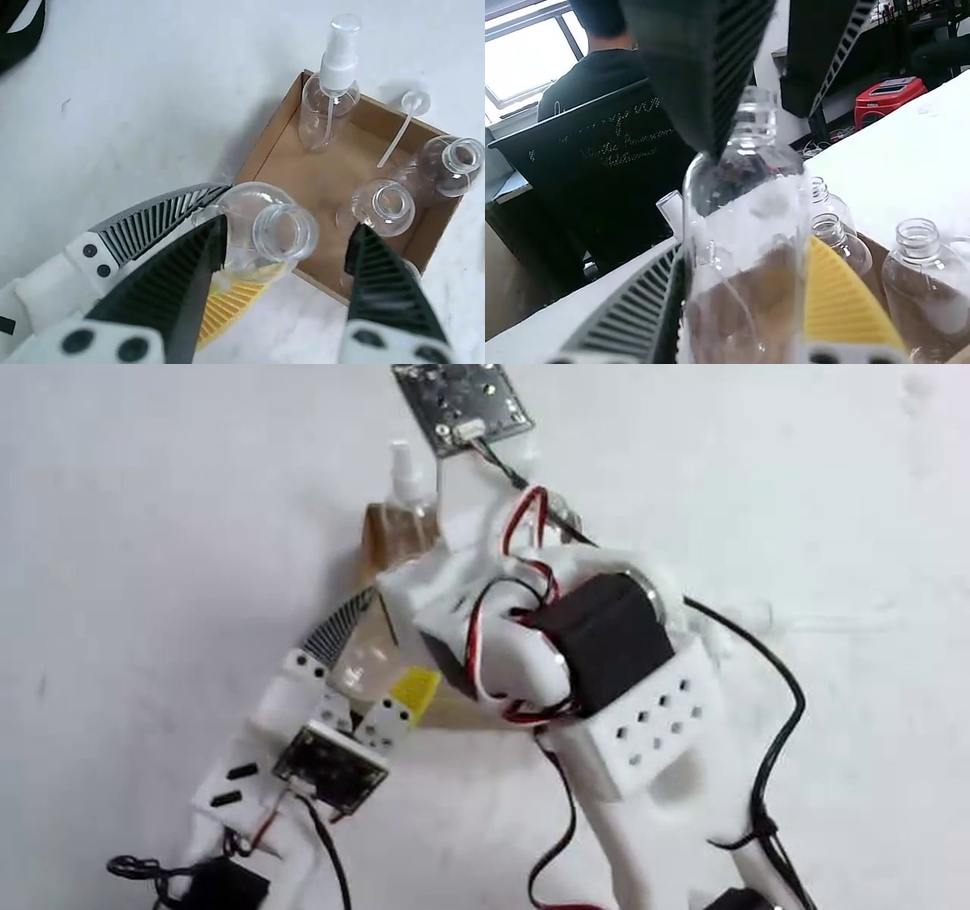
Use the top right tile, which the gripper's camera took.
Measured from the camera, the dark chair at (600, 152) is 22.0 in away.
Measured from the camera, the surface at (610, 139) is 21.9 in away.
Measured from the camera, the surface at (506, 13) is 63.4 in away.
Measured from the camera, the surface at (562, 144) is 21.0 in away.
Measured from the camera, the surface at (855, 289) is 3.8 in away.
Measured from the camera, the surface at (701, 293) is 4.2 in away.
